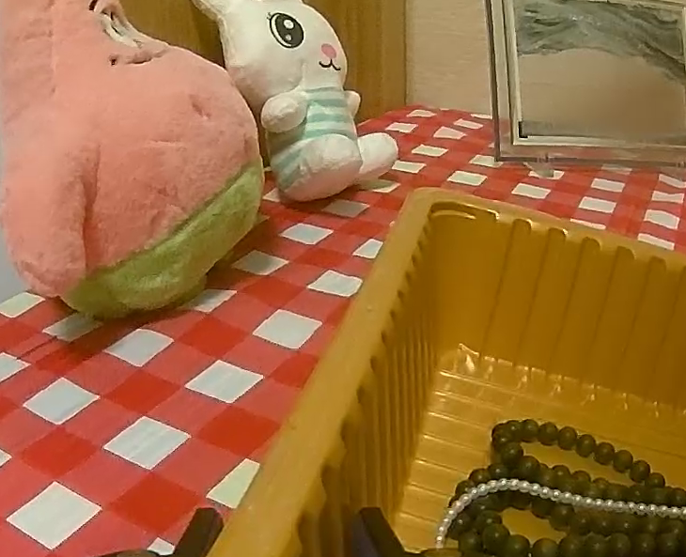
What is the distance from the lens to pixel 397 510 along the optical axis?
0.23 meters

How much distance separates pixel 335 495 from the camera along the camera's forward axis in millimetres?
150

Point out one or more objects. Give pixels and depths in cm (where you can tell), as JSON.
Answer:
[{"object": "pearl strand", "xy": [636, 510]}, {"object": "yellow tray", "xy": [608, 313], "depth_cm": 29.4}]

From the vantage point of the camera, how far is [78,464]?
269mm

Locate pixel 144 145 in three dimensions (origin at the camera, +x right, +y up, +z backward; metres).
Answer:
(-0.095, 0.066, -0.328)

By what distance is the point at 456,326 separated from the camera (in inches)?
12.32

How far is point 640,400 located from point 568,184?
0.32 meters

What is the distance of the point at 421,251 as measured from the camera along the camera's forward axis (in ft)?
0.87

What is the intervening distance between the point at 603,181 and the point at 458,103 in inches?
10.78

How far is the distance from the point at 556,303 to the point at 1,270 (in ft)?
1.35

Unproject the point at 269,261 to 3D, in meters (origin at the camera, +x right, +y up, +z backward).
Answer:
(-0.047, 0.011, -0.443)

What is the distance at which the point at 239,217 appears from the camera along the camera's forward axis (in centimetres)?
38.2

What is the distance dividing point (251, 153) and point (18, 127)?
0.418 feet

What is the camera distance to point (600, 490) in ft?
0.73

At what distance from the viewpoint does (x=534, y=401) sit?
0.962 feet

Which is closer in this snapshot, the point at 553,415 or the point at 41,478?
the point at 41,478

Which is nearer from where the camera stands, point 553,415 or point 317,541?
point 317,541

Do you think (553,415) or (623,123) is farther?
(623,123)
